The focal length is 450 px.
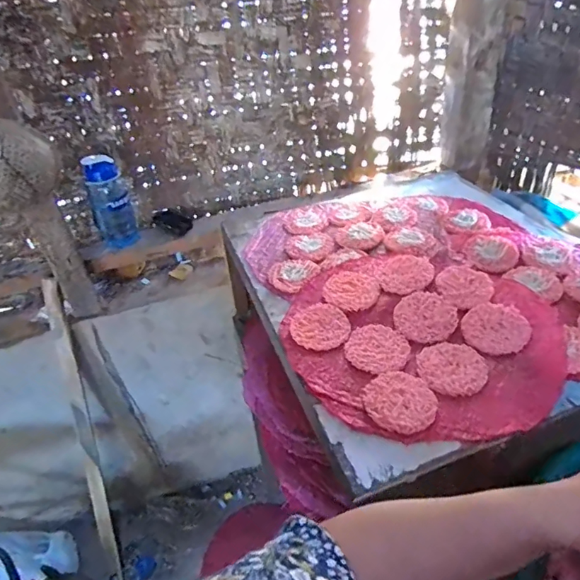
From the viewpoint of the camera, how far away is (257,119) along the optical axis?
1092 millimetres

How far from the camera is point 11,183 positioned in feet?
2.495

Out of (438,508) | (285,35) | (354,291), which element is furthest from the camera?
(285,35)

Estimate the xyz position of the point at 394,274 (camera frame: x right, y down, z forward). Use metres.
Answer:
(0.157, -0.023, 0.678)

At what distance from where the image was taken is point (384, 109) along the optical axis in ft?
3.716

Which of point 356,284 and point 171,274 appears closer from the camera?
point 356,284

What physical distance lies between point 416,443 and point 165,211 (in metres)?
0.861

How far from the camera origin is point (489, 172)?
117.8 cm

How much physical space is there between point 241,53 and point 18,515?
1358mm

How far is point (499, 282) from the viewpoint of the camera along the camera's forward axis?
0.658m

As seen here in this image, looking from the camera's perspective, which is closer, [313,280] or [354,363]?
[354,363]

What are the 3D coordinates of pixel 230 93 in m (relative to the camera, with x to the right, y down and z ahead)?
(-0.139, -0.458, 1.040)

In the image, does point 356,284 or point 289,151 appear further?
point 289,151

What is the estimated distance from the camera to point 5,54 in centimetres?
80.1

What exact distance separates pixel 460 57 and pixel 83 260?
3.215 ft

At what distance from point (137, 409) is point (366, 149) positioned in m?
0.931

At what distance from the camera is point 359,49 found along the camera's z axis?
3.462 feet

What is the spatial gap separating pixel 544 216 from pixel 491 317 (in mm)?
633

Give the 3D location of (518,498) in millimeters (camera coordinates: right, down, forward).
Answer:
(156, 142, 310)

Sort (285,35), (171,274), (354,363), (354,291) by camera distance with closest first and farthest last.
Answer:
1. (354,363)
2. (354,291)
3. (285,35)
4. (171,274)

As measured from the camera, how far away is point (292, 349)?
601 mm

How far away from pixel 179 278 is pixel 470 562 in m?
0.932

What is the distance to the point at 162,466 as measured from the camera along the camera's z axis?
1.387 meters
